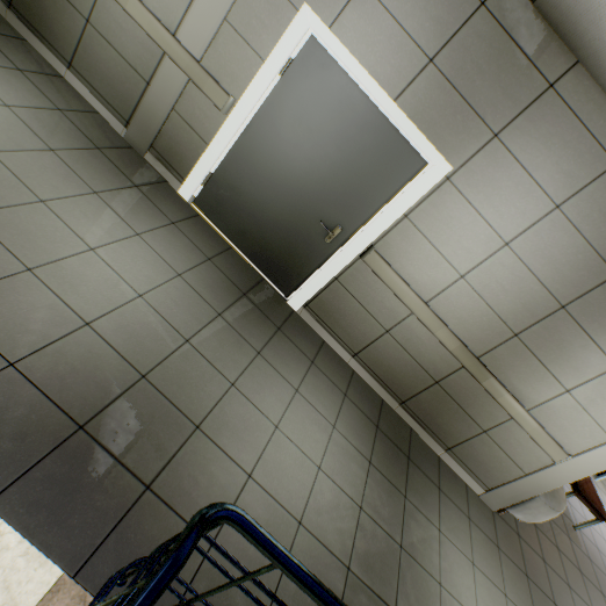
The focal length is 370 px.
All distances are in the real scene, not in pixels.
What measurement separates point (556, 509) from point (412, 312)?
311 centimetres

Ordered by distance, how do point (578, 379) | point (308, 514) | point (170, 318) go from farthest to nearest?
point (578, 379) > point (170, 318) > point (308, 514)

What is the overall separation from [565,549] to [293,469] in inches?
199

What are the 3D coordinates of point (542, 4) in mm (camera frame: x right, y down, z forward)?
(1669, -2081, 2497)

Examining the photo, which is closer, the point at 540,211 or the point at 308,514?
the point at 308,514

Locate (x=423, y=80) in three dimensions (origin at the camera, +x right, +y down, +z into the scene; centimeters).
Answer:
(101, -186, 306)

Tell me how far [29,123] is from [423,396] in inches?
184

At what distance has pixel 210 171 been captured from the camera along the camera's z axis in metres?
3.99

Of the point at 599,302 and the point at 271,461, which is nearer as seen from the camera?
the point at 271,461

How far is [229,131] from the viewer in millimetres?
3736

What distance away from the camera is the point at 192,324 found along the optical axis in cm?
313

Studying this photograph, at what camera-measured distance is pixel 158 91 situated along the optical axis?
3.80 meters

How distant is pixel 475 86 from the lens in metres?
2.96

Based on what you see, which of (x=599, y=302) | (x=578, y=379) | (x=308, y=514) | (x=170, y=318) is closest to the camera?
(x=308, y=514)

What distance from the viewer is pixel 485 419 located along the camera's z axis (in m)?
4.10

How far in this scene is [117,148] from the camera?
3945 millimetres

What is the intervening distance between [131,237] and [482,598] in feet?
15.1

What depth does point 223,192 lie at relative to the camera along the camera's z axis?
13.2 ft

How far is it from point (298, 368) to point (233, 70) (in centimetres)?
291

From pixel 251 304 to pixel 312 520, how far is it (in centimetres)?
201

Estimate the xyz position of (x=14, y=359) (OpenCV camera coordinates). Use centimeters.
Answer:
(-158, 31, 212)

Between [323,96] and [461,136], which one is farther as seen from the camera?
[323,96]

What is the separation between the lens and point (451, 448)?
14.5 ft
